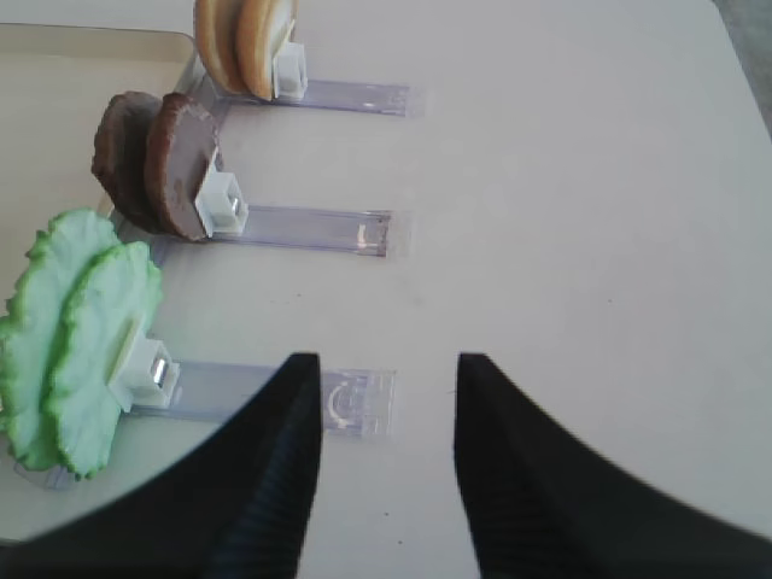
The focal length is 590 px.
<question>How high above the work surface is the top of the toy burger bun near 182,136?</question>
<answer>Its top is 9.8 cm up.</answer>
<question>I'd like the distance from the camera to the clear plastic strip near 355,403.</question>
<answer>That's 33.9 cm.</answer>
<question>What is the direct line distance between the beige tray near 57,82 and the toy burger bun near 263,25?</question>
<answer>Close to 21.0 cm.</answer>
